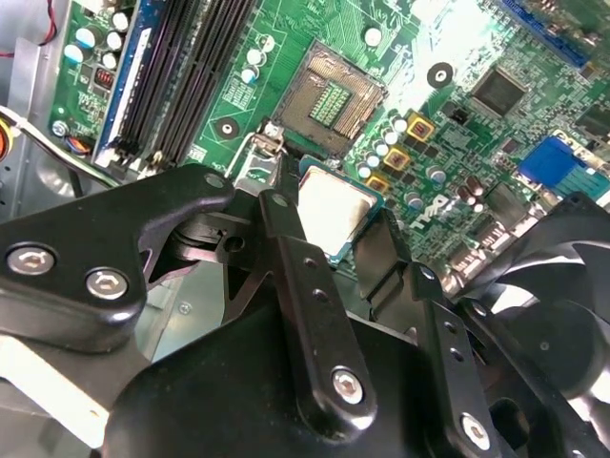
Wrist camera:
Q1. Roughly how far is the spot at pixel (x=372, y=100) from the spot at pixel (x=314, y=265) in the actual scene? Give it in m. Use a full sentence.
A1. The vector from the spot at pixel (x=372, y=100) to the spot at pixel (x=314, y=265) has a length of 0.117 m.

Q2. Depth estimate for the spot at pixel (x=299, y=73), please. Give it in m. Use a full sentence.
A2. Looking through the camera, the spot at pixel (x=299, y=73) is about 0.174 m away.

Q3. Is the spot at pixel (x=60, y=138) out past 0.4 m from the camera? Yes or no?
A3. No.

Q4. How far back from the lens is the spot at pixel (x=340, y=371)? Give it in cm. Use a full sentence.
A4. From where the picture was taken, the spot at pixel (x=340, y=371) is about 6.7 cm away.

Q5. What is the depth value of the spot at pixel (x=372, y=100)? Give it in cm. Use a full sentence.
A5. In this image, the depth of the spot at pixel (x=372, y=100) is roughly 18.1 cm.

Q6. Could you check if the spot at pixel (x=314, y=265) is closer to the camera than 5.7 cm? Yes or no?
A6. No.

